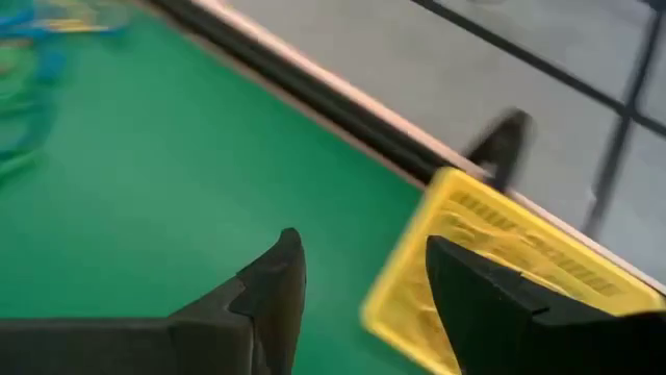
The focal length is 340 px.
(1) Estimate the true distance between point [104, 176] and the yellow basket at [474, 221].
Solution: 10.6in.
(2) Could you check which is nearer to the camera, point [259, 134] or the yellow basket at [474, 221]?
Solution: The yellow basket at [474, 221].
(3) Measure point [10, 220] to point [224, 150], straight line.
Solution: 5.8in.
(4) Estimate depth: point [378, 135].
Solution: 11.0in.
(5) Give me the depth of point [262, 98].
Solution: 11.4in.
